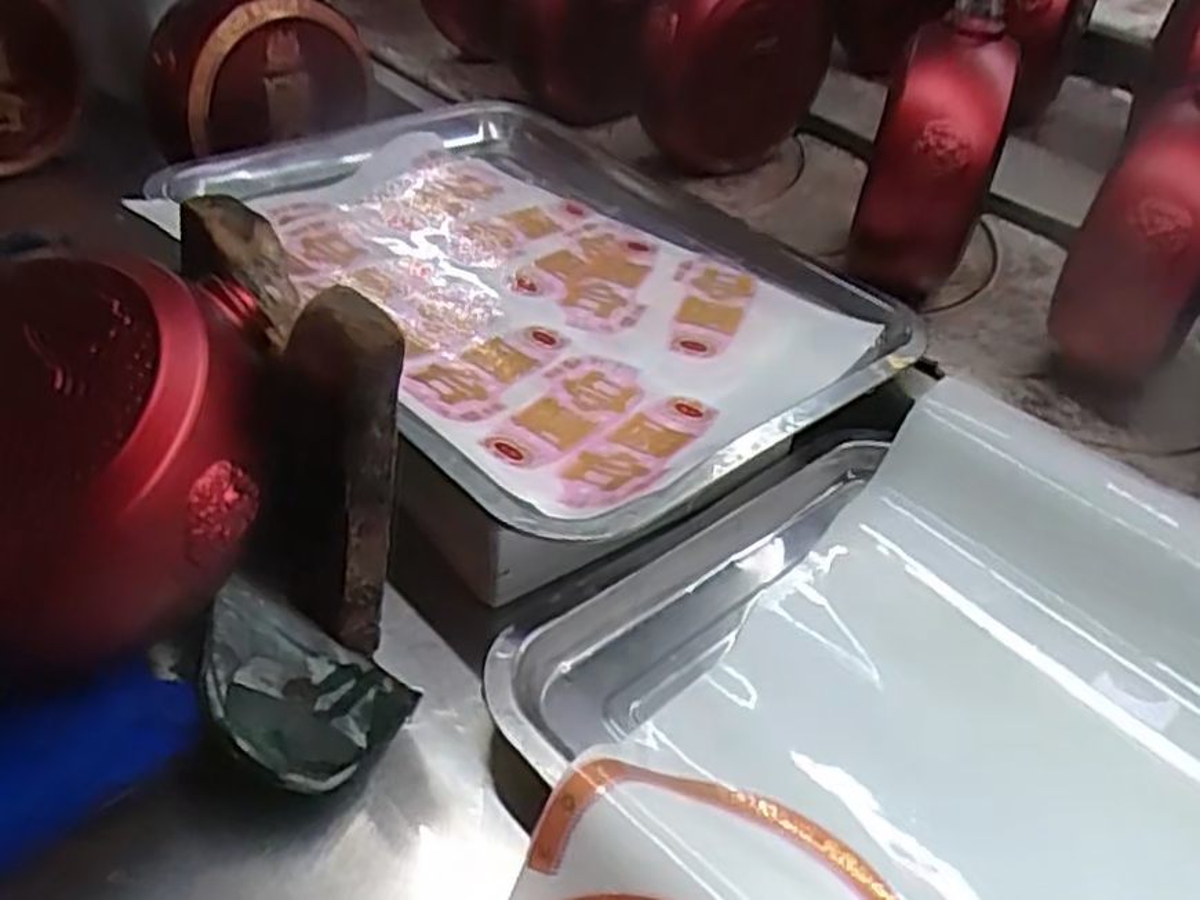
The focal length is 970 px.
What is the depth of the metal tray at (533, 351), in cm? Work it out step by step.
Endpoints: (124, 203), (923, 346)
True span ≈ 42.5 cm
Apparent span = √((923 - 124)² + (346 - 203)²) = 812 px
Distance = focal length · true span / apparent span = 970 · 42.5 / 812 = 50.8 cm
